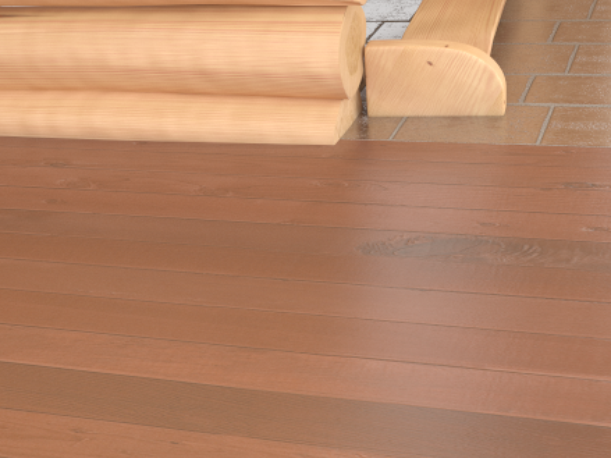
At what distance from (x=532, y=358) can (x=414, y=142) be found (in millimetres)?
1573

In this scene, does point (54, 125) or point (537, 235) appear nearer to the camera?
point (537, 235)

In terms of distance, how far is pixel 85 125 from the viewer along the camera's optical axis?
15.5 ft

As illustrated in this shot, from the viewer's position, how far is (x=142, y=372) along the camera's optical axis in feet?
10.0

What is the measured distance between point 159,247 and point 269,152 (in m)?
0.84

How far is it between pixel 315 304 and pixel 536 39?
2.59 meters

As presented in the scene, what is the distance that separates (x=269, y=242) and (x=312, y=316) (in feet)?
1.68

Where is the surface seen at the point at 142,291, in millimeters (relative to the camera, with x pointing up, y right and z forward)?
(-178, -462, 3479)

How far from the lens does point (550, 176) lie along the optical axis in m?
4.05

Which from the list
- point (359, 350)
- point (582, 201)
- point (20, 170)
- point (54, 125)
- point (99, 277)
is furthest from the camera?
point (54, 125)

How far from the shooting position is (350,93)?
449cm

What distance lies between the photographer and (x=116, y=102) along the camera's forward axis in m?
4.72

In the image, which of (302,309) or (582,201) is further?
(582,201)

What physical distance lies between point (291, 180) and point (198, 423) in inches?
59.5

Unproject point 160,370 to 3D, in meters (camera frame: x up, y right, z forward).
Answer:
(-0.35, -0.36, 3.06)

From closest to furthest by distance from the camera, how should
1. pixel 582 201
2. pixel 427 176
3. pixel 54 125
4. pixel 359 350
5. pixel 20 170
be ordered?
pixel 359 350
pixel 582 201
pixel 427 176
pixel 20 170
pixel 54 125

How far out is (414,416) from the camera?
279cm

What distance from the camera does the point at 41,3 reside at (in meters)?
4.71

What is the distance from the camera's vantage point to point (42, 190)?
4.28 metres

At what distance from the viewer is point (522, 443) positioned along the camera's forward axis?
105 inches

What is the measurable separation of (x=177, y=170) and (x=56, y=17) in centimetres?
89

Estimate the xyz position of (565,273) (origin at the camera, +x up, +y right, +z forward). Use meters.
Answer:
(-0.12, 0.70, 3.40)
